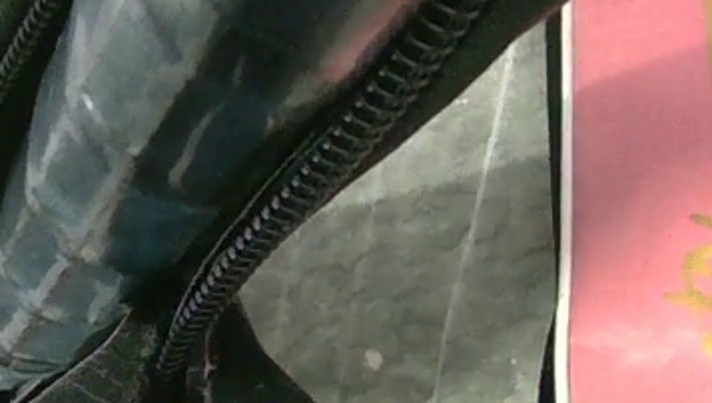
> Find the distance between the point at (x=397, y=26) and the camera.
86mm.
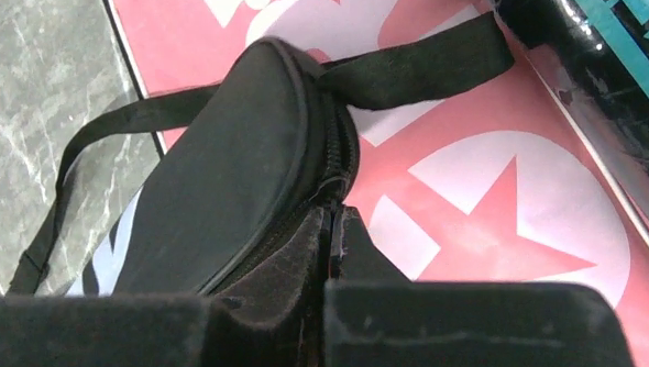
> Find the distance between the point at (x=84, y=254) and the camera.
332mm.
